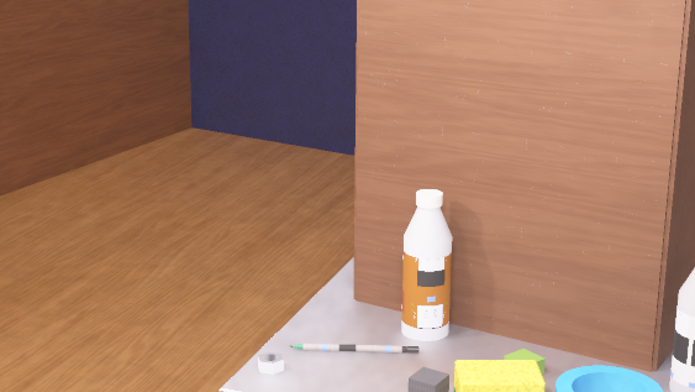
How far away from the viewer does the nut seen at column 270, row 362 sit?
1.31 m
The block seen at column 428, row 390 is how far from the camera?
1.23 m
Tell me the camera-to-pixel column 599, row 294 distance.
1.33 m
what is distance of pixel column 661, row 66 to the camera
1.23 m
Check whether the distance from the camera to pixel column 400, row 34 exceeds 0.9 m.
yes
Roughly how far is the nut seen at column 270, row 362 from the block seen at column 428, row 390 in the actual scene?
0.18 m
